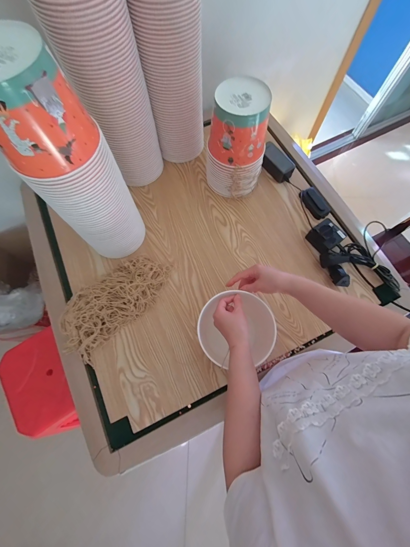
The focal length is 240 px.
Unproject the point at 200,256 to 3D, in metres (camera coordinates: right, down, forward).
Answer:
(-0.013, -0.050, 0.691)

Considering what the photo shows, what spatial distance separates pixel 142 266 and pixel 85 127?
0.335 metres

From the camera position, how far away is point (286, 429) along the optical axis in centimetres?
29.0

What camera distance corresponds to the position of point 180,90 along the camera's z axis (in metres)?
0.615

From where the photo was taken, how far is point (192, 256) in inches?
27.17

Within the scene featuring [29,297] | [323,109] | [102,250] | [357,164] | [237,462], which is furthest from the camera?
[357,164]

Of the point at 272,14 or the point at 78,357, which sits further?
the point at 272,14

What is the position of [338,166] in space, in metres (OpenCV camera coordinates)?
(1.003, -0.803, 1.783)

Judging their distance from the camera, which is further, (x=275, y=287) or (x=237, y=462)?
(x=275, y=287)

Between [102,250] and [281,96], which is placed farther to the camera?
[281,96]

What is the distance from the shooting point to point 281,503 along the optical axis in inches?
9.11

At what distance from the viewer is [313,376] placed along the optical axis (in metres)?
0.363

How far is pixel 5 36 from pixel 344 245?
796 millimetres

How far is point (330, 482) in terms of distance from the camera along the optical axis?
207 millimetres

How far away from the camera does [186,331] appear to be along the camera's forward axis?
0.623 meters

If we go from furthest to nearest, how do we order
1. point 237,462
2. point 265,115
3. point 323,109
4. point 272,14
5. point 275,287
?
point 323,109, point 272,14, point 265,115, point 275,287, point 237,462

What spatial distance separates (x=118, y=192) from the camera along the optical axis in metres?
0.536

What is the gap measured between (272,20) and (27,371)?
167.7 cm

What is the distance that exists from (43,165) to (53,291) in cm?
40.2

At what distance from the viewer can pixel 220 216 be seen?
737 mm

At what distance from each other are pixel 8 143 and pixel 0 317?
0.710 meters

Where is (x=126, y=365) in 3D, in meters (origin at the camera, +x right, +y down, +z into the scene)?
(-0.197, 0.231, 0.593)

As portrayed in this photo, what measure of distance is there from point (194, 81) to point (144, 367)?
738mm
